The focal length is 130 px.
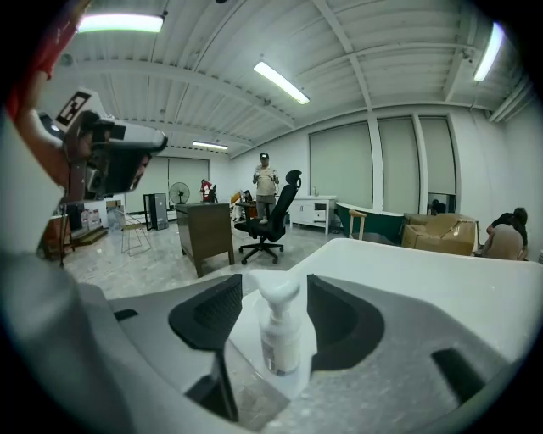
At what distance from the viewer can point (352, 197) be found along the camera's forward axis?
272.4 centimetres

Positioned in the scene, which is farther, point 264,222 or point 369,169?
point 369,169

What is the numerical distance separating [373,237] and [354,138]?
255.8 centimetres

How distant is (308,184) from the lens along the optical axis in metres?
3.425

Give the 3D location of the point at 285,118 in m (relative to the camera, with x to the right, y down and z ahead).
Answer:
(0.330, -2.436, 2.772)

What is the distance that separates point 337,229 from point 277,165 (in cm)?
268.0

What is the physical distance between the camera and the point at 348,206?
7.538ft

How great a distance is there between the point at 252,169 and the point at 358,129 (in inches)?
151.98

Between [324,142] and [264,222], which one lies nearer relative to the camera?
[264,222]

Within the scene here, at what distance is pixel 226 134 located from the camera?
3.719m

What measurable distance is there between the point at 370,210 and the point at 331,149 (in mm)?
1816

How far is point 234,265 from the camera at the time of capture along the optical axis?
5.059 ft

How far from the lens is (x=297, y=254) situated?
5.959ft

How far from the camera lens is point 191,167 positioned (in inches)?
190.39

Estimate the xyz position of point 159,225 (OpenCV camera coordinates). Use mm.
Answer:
(-3379, 338, 3112)

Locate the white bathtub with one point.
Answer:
[407, 271]

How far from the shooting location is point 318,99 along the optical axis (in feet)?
6.932

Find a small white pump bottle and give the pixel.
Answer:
(280, 331)
